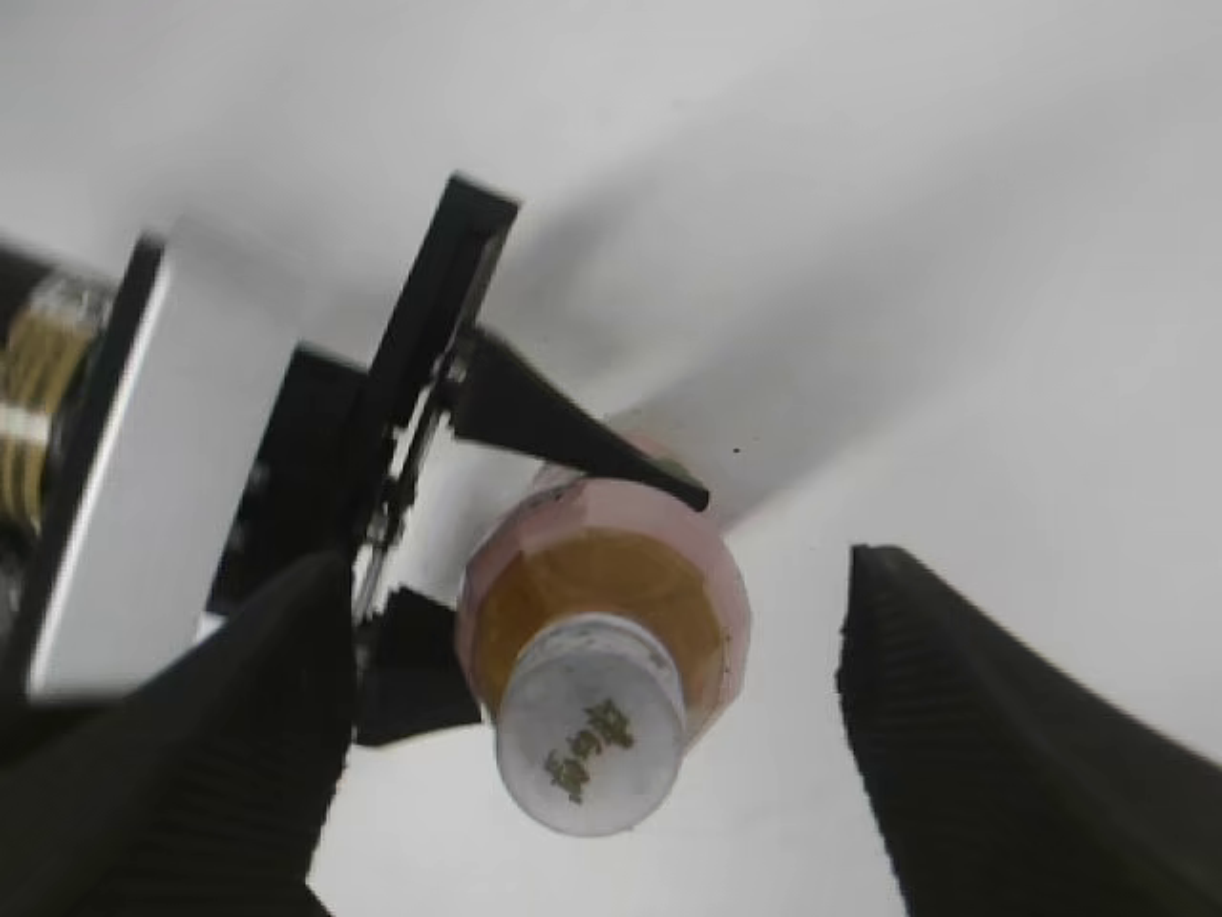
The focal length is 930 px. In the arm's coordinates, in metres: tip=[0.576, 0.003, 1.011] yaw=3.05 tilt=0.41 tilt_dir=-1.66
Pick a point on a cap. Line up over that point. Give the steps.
Cap: pixel (589, 746)
Going straight down, the gripper lands at: (602, 559)
Error right in the image ≈ -0.002 m
Error up in the image ≈ -0.020 m
Image right, in the arm's axes = (cos(yaw), sin(yaw)) = (cos(3.05), sin(3.05)) = (-0.996, 0.091)
Image up, in the arm's axes = (-sin(yaw), cos(yaw)) = (-0.091, -0.996)
Move = error right × image right + error up × image up = -0.002 × (-0.996, 0.091) + (-0.020) × (-0.091, -0.996) = (0.004, 0.020) m
Target = tip + move = (0.576, 0.003) + (0.004, 0.020) = (0.580, 0.023) m
Distance to move = √(0.004² + 0.020²) = 0.02040 m
Lined up already (within 0.02 m)? 0.02040 ≥ 0.02, so no
